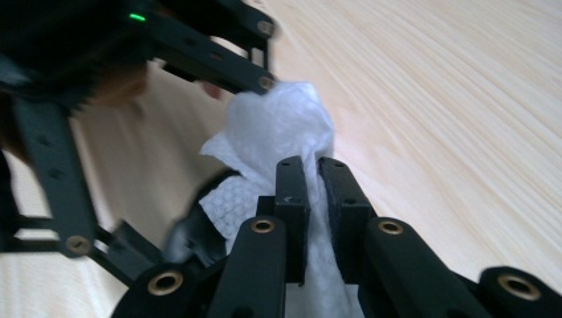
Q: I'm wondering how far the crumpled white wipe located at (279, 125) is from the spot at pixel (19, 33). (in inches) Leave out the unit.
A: 2.9
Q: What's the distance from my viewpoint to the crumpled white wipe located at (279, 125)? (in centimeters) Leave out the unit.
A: 9.2
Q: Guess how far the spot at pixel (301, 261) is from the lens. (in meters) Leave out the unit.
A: 0.072
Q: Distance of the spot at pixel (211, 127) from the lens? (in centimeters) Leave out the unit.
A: 17.6
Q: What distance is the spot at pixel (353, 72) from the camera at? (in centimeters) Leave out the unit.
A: 21.3
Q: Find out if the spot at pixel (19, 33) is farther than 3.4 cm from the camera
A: yes
